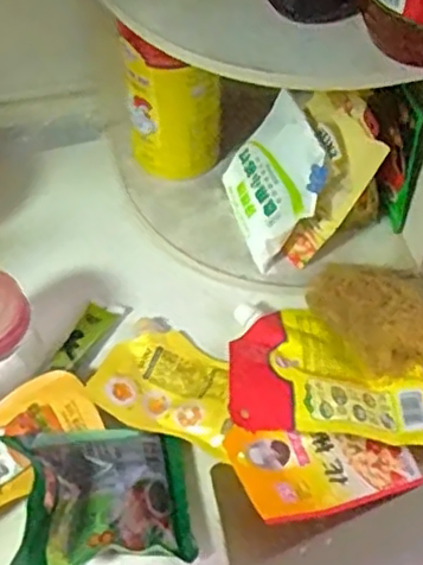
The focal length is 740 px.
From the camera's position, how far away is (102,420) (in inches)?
25.71

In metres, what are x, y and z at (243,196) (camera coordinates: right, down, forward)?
(0.032, -0.087, 0.747)

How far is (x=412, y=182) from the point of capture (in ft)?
2.275

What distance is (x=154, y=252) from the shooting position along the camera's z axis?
0.764 metres

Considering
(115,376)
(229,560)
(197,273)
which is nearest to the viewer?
(229,560)

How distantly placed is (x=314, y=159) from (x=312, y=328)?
0.162m

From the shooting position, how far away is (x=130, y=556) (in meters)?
0.608

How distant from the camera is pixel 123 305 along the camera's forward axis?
0.738 m

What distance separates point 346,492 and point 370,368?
117 mm

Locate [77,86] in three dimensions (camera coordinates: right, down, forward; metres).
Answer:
(-0.152, -0.223, 0.834)

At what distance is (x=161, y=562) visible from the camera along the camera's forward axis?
60.7 cm

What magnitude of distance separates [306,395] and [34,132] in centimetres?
44.5

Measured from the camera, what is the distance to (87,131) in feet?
2.799

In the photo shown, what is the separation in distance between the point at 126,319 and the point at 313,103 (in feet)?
0.920

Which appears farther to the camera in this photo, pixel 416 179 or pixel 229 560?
pixel 416 179

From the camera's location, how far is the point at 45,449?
62.5 cm

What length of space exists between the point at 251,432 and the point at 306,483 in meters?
0.060

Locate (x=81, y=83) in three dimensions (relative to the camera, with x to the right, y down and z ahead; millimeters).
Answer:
(-148, -225, 833)

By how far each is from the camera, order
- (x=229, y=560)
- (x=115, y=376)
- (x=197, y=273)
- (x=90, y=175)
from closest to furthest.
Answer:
(x=229, y=560) → (x=115, y=376) → (x=197, y=273) → (x=90, y=175)

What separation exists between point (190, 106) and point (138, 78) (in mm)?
62

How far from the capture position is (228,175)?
769 mm

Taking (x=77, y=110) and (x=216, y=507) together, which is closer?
(x=216, y=507)
